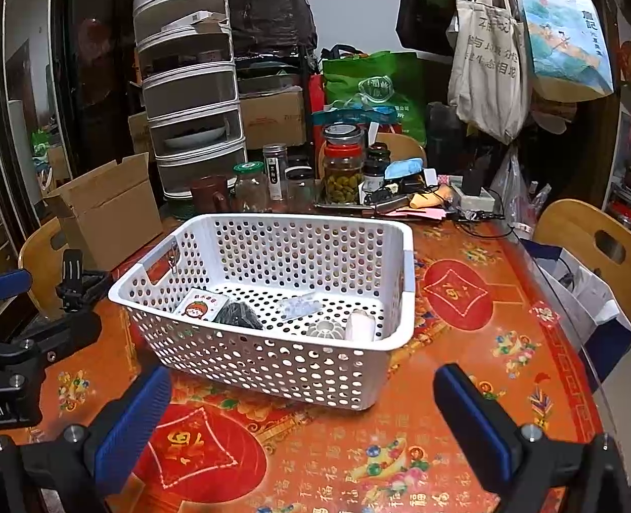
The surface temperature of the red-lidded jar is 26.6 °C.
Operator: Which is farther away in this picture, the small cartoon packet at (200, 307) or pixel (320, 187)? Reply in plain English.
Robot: Ranking the small cartoon packet at (200, 307) and pixel (320, 187) by depth, the farther comes out as pixel (320, 187).
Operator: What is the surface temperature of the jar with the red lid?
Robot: 26.6 °C
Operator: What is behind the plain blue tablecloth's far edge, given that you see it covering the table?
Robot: The tablecloth isn't plain blue; it's orange-red with a colourful pattern, and jars and other clutter are at its far edge.
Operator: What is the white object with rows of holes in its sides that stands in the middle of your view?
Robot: A plastic basket
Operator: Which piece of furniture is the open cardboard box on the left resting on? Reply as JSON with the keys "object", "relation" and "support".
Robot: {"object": "cardboard box", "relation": "on", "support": "table"}
